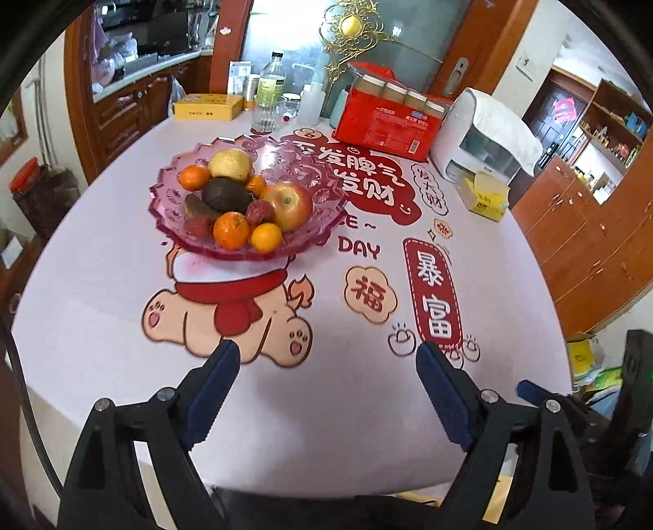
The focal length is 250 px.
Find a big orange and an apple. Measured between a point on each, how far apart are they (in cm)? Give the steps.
Big orange: pixel (229, 228), depth ≈ 27.2 cm
Apple: pixel (291, 201), depth ≈ 30.8 cm
Gap across the image ≈ 7.8 cm
Depth gap = 30.8 − 27.2 = 3.6 cm
Distance = √(gap across the image² + depth gap²) = √(7.8² + 3.6²) = 8.6 cm
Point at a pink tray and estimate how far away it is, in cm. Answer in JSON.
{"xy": [280, 162], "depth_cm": 40.3}
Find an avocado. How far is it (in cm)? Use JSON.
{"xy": [223, 194], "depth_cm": 31.2}
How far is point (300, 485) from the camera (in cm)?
19.2
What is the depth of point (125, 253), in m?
0.277
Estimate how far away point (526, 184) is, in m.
1.709
